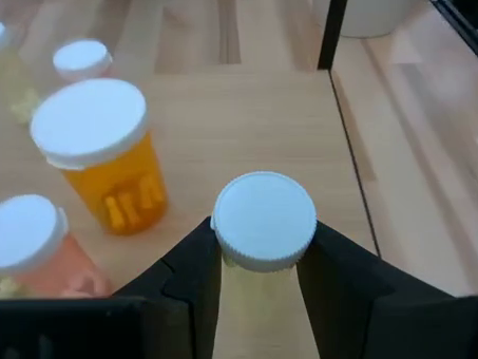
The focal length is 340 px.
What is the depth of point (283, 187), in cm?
9.2
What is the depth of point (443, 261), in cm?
20.4
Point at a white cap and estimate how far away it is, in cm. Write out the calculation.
Location: (265, 220)
Edges: (235, 262), (291, 178)
Size in the image = √((291 - 235)² + (262 - 178)²) = 101 px
True size ≈ 2.7 cm
Depth = focal length · true size / size in the image = 340 · 2.7 / 101 = 9.1 cm
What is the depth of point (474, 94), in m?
0.29
